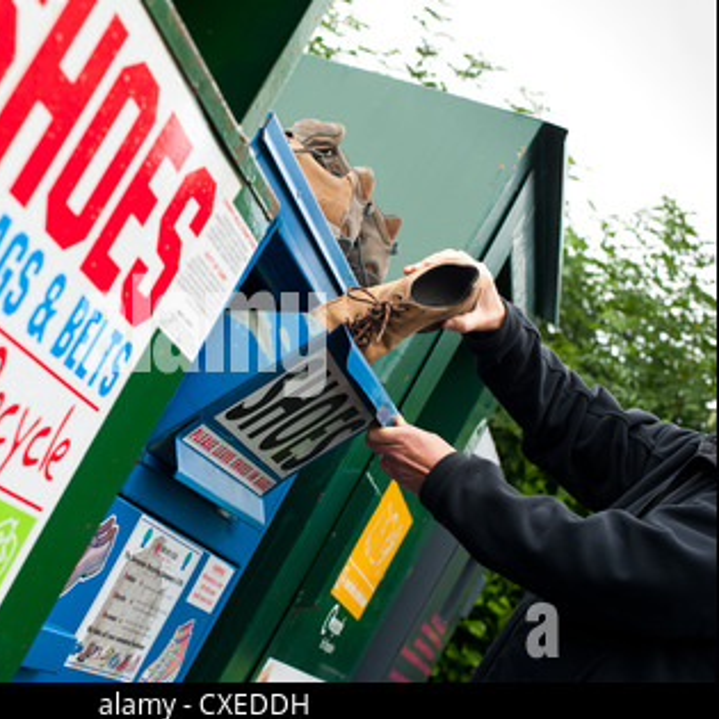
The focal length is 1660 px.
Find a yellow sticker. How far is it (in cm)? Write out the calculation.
Pixel: (373, 553)
Endpoints: (345, 608), (400, 489)
Size in the image = √((400 - 345)² + (608 - 489)²) = 131 px
Real size ≈ 27.5 cm
Depth = focal length · real size / size in the image = 1660 · 27.5 / 131 = 348.5 cm
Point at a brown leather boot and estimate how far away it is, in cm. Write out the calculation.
Pixel: (402, 307)
Endpoints: (327, 329), (475, 281)
Size in the image = √((475 - 327)² + (329 - 281)²) = 156 px
Real size ≈ 23.8 cm
Depth = focal length · real size / size in the image = 1660 · 23.8 / 156 = 253.3 cm
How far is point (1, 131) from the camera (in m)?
1.832
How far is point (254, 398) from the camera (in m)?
2.457
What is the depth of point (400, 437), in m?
2.574
